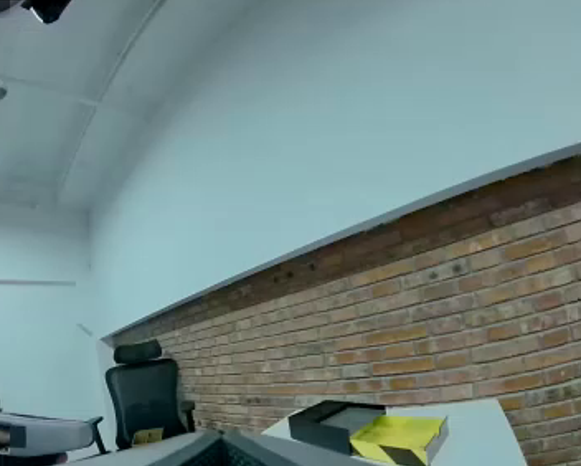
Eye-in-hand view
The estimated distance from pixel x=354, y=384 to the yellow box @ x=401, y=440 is 348 mm.
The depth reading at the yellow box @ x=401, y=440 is 531 mm.
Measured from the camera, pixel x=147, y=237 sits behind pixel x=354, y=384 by 766 mm.
